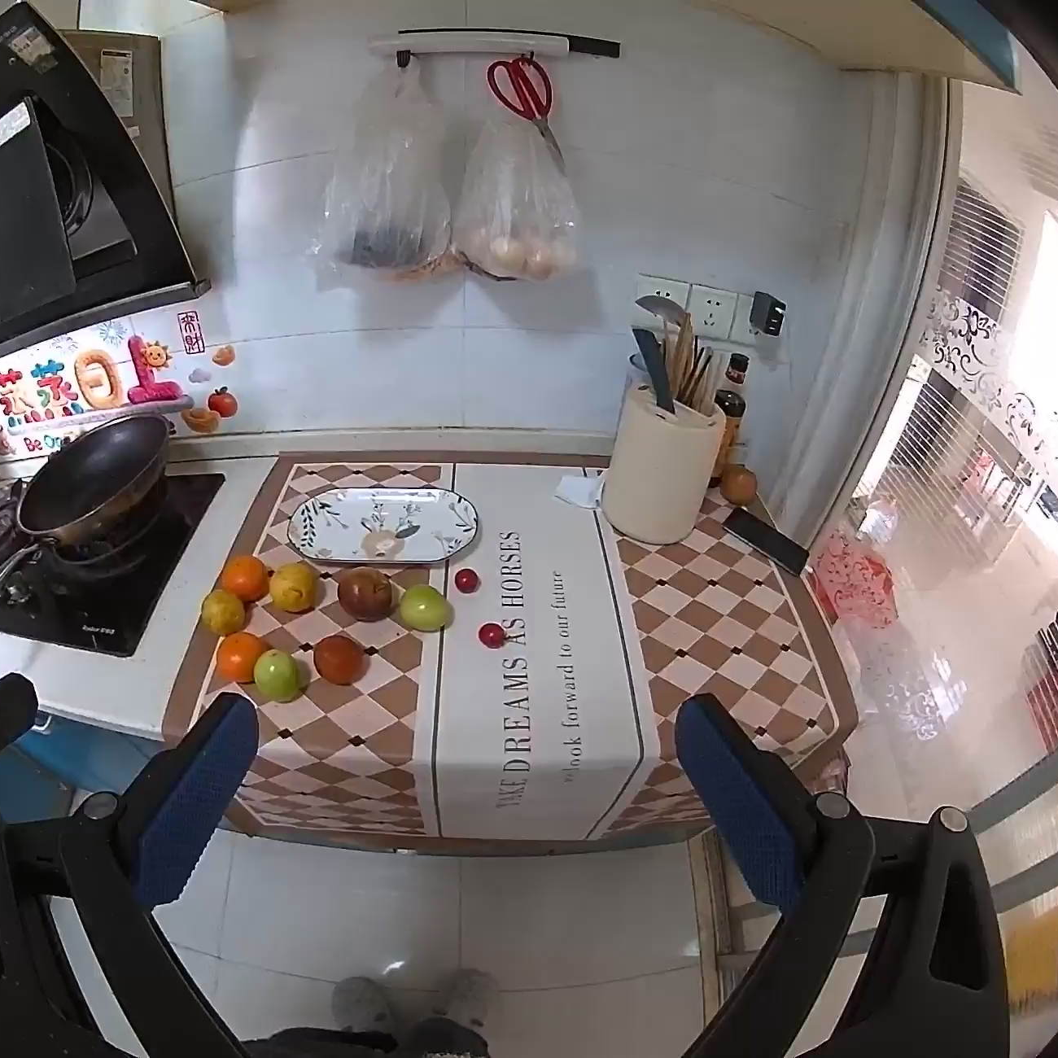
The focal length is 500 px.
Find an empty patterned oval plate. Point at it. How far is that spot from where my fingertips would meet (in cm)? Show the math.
Where the fingertips would meet: pixel (470, 691), depth ≈ 12.9 cm
Empty patterned oval plate: pixel (308, 526), depth ≈ 73.5 cm
Ahead = object depth − fingertip depth = 73.5 − 12.9 = 60.6 cm
Right of the fingertips ≈ -24.0 cm
Down from the fingertips ≈ -7.7 cm
Total distance = √(ahead² + right² + down²) = √(60.6² + (-24.0)² + (-7.7)²) = 65.6 cm
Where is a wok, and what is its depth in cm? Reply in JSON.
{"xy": [92, 477], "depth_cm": 72.8}
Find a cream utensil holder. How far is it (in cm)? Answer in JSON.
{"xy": [666, 473], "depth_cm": 64.6}
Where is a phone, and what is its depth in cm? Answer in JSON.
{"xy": [767, 542], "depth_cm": 72.3}
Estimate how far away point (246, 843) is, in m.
1.062
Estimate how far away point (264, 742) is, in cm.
50.2
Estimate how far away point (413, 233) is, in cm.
55.1
